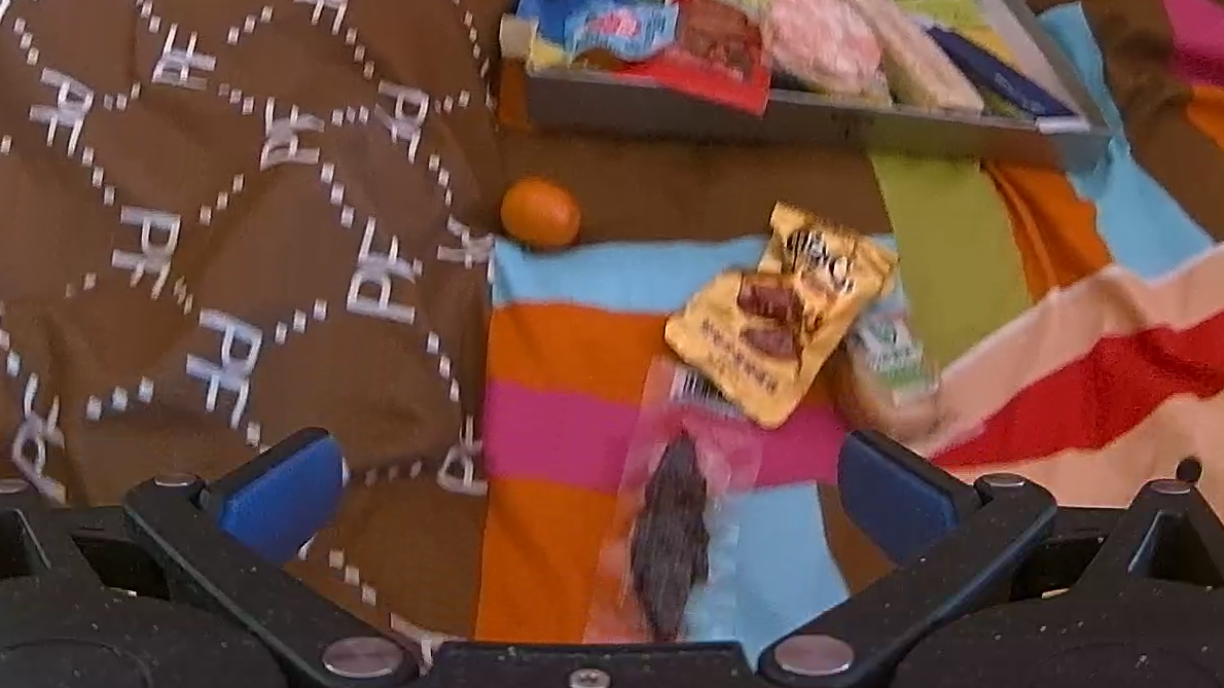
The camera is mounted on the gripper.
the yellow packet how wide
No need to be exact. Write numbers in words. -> Two inches
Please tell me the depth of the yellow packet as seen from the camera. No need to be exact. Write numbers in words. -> Twelve inches
